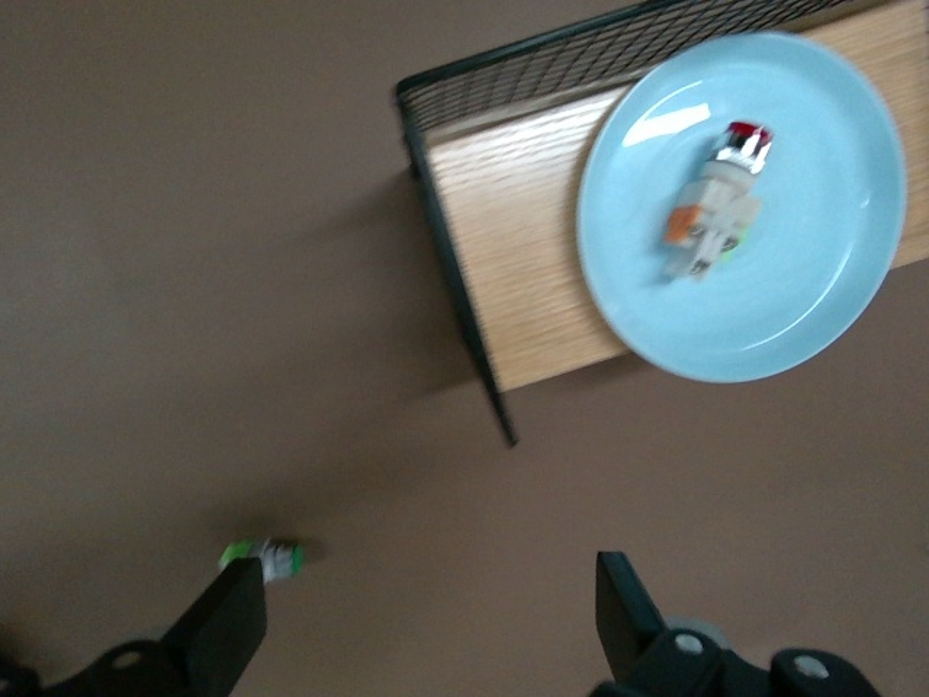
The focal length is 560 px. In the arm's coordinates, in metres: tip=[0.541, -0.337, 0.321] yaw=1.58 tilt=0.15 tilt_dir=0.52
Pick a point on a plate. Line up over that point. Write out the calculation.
Plate: pixel (797, 312)
Where the gripper would land: (428, 345)
Error right in the image ~ 0.207 m
Error up in the image ~ 0.047 m
Image right, in the arm's axes = (cos(yaw), sin(yaw)) = (cos(1.58), sin(1.58)) = (-0.009, 1.000)
Image up, in the arm's axes = (-sin(yaw), cos(yaw)) = (-1.000, -0.009)
Move = error right * image right + error up * image up = 0.207 * (-0.009, 1.000) + 0.047 * (-1.000, -0.009) = (-0.049, 0.207) m
Goal = tip + move = (0.541, -0.337) + (-0.049, 0.207) = (0.492, -0.130) m
Distance to move = sqrt((-0.049)**2 + 0.207**2) = 0.213 m
Lined up to begin with (within 0.02 m)? 0.213 >= 0.02, so no
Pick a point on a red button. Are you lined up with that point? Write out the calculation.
Red button: pixel (716, 198)
Where the gripper would land: (428, 345)
Error right in the image ~ 0.148 m
Error up in the image ~ 0.109 m
Image right, in the arm's axes = (cos(yaw), sin(yaw)) = (cos(1.58), sin(1.58)) = (-0.009, 1.000)
Image up, in the arm's axes = (-sin(yaw), cos(yaw)) = (-1.000, -0.009)
Move = error right * image right + error up * image up = 0.148 * (-0.009, 1.000) + 0.109 * (-1.000, -0.009) = (-0.110, 0.147) m
Goal = tip + move = (0.541, -0.337) + (-0.110, 0.147) = (0.431, -0.190) m
Distance to move = sqrt((-0.110)**2 + 0.147**2) = 0.184 m
Lined up (within 0.02 m)? 0.184 >= 0.02, so no
